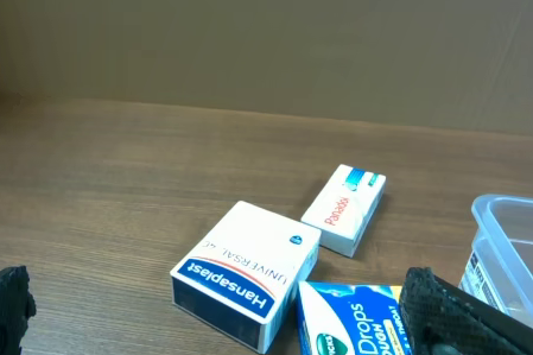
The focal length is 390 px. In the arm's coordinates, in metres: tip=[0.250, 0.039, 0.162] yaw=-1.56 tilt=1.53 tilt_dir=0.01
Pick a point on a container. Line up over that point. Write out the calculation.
Container: at (530, 276)
Going straight down, the gripper lands: below the image
Gap right in the image ≈ 0.159 m
Gap up in the image ≈ 0.072 m
Image right, in the arm's axes = (cos(yaw), sin(yaw)) = (cos(-1.56), sin(-1.56)) = (0.011, -1.000)
Image up, in the arm's axes = (-sin(yaw), cos(yaw)) = (1.000, 0.011)
Move = gap right × image right + gap up × image up = 0.159 × (0.011, -1.000) + 0.072 × (1.000, 0.011) = (0.074, -0.158) m
New position = tip + move = (0.250, 0.039) + (0.074, -0.158) = (0.324, -0.119) m
Distance to move = √(0.074² + (-0.158)²) = 0.174 m
Lined up already (within 0.02 m)? 0.174 ≥ 0.02, so no
